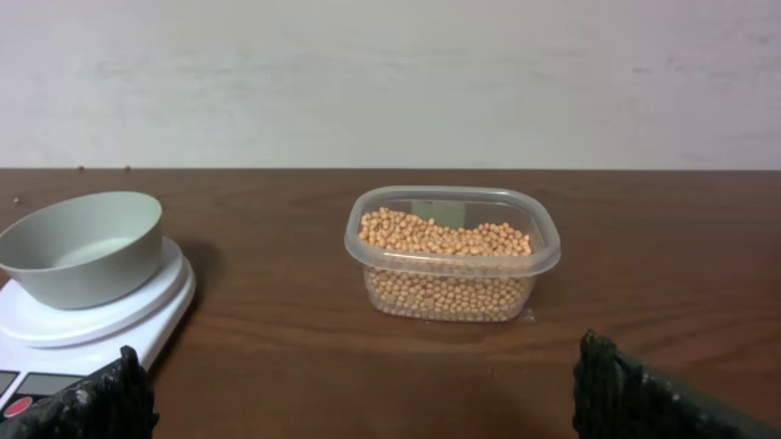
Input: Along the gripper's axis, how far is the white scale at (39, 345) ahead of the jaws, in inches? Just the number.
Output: 6.7
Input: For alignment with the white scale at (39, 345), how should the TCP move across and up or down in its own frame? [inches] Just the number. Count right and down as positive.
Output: [-8.8, 5.0]
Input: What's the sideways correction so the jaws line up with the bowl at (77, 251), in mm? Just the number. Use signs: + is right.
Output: -243
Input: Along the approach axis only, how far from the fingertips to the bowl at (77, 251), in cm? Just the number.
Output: 26.3
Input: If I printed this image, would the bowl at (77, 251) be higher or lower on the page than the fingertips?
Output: higher
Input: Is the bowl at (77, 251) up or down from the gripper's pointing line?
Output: down
